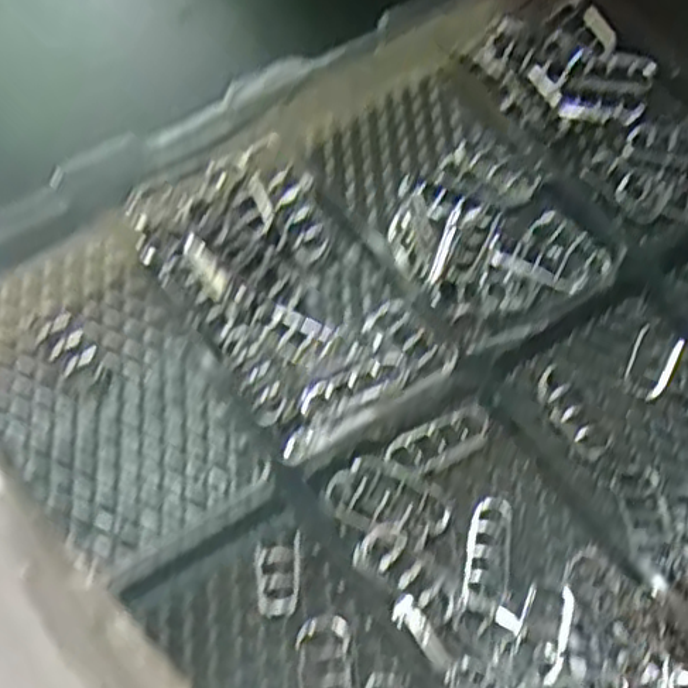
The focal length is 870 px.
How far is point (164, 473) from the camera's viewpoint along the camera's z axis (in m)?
0.438

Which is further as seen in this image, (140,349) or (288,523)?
(140,349)

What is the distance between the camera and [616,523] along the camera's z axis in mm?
380

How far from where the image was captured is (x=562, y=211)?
480 mm

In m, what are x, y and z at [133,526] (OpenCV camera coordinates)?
(-0.097, 0.087, 0.423)

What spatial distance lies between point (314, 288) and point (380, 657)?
0.667 feet

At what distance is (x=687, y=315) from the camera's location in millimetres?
432

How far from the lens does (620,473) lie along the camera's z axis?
0.393 m

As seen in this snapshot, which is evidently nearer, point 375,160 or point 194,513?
point 194,513

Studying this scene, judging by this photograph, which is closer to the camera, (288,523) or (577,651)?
(577,651)

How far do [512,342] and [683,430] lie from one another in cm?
9.6

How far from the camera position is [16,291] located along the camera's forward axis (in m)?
0.513

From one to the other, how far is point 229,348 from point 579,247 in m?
0.186

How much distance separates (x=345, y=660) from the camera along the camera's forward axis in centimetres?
36.3

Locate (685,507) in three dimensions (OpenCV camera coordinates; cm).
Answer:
(15.8, 7.4, 37.8)

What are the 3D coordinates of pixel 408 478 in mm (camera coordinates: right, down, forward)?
(30, 62, 402)

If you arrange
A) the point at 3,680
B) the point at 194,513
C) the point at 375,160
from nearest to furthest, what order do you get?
the point at 3,680 → the point at 194,513 → the point at 375,160

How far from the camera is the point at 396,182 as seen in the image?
517 mm

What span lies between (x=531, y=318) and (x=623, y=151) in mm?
123

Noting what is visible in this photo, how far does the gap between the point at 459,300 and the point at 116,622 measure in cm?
22.6

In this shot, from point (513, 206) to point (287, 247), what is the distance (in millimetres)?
124

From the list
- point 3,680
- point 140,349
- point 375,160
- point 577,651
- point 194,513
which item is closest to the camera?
point 577,651

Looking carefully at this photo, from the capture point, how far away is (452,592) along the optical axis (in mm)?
371
